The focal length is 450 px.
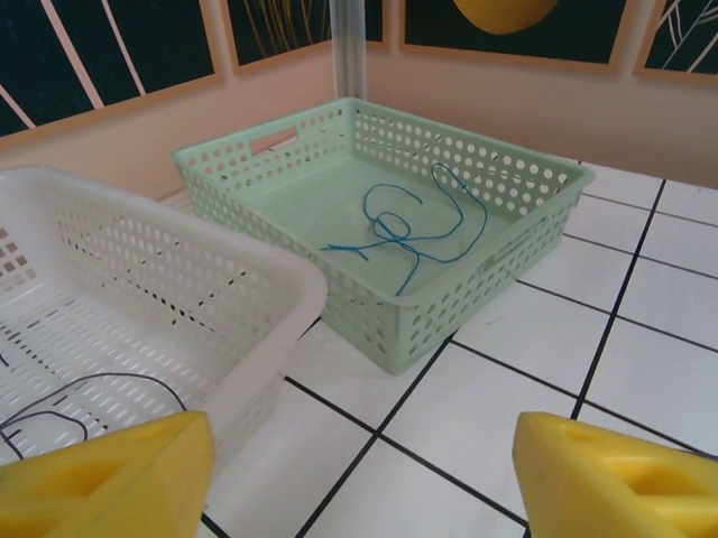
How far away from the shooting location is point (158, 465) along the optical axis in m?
0.072

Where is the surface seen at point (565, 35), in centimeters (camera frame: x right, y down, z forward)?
(27.7, -31.3, 58.2)

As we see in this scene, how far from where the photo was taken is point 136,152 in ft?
1.780

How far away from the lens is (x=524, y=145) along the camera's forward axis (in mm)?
685

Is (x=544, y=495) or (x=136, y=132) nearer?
(x=544, y=495)

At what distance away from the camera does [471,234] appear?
458 mm

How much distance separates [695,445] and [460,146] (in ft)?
1.101

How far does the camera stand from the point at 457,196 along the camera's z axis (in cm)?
50.9

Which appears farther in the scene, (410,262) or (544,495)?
(410,262)

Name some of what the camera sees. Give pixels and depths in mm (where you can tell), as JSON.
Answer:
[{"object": "pale green basket", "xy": [449, 308], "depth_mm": 318}, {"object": "blue cable", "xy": [405, 238]}]

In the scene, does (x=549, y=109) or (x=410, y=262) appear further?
(x=549, y=109)

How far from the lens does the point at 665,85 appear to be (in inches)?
21.48

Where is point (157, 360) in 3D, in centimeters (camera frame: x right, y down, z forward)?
(-15.1, 6.7, 33.4)

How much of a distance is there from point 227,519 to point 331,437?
2.96 inches

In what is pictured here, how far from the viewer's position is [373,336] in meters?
0.313

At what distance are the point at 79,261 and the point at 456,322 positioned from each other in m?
0.333

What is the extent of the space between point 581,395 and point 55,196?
0.443 metres

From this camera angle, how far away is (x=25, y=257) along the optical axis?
396mm
